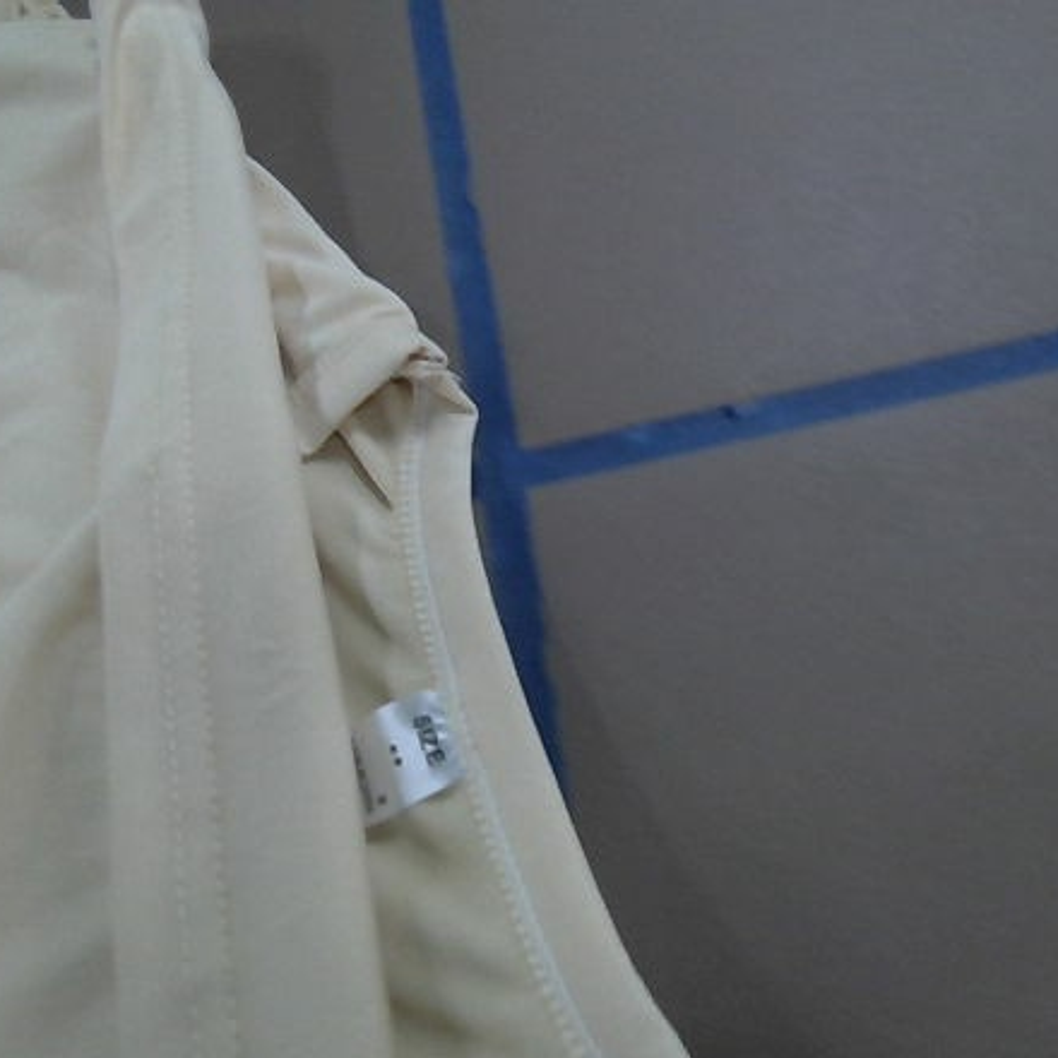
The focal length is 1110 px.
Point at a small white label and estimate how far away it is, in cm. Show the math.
Location: (409, 763)
Edge pixels: (384, 707), (418, 802)
Size in the image = √((418 − 384)² + (802 − 707)²) = 101 px
Actual size ≈ 2.0 cm
Distance from the camera = focal length × actual size ÷ size in the image = 1110 × 2.0 ÷ 101 = 22.0 cm
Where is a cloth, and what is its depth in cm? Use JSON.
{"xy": [164, 539], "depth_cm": 20.7}
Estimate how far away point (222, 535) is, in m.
0.207
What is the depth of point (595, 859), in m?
0.209
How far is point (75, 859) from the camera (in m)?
0.215
